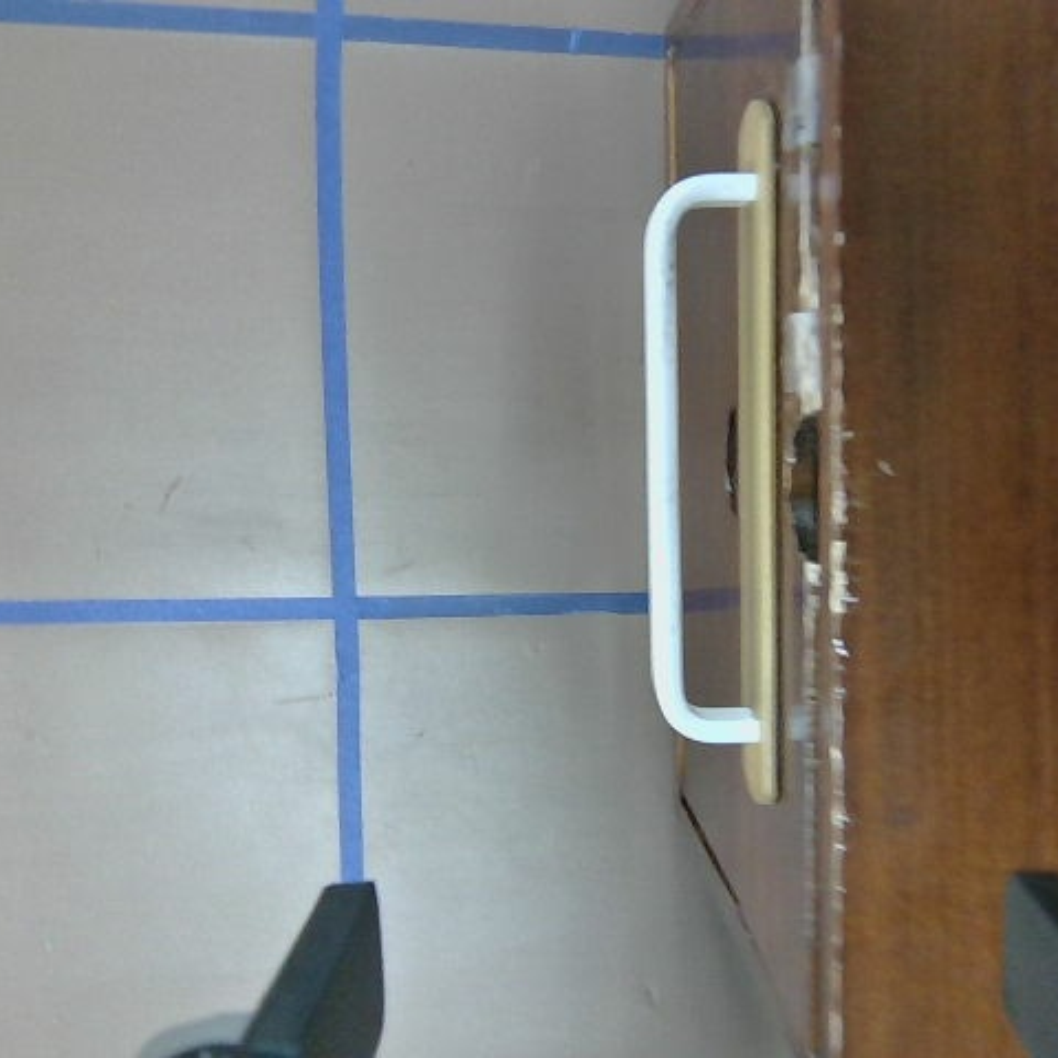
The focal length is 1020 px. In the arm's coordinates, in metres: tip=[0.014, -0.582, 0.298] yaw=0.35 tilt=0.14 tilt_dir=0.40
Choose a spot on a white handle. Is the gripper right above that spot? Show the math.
White handle: at (715, 188)
Where the gripper would land: (543, 591)
Error right in the picture ≈ 0.040 m
Error up in the picture ≈ 0.140 m
Picture right, in the arm's axes = (cos(yaw), sin(yaw)) = (cos(0.35), sin(0.35)) = (0.939, 0.343)
Picture up, in the arm's axes = (-sin(yaw), cos(yaw)) = (-0.343, 0.939)
Move = error right × picture right + error up × picture up = 0.040 × (0.939, 0.343) + 0.140 × (-0.343, 0.939) = (-0.010, 0.145) m
Goal = tip + move = (0.014, -0.582) + (-0.010, 0.145) = (0.004, -0.437) m
Distance to move = √((-0.010)² + 0.145²) = 0.145 m
Lined up (within 0.02 m)? 0.145 ≥ 0.02, so no
